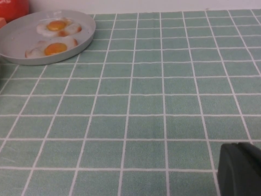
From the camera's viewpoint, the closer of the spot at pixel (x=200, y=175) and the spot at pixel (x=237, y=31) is the spot at pixel (x=200, y=175).
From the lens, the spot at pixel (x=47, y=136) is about 300 mm away.
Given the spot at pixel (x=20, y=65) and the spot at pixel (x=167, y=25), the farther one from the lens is the spot at pixel (x=167, y=25).
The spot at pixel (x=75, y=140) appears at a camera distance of 292 mm.
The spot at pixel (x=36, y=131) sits 309 mm from the camera.
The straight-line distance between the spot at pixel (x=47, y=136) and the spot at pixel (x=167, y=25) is 322 mm.
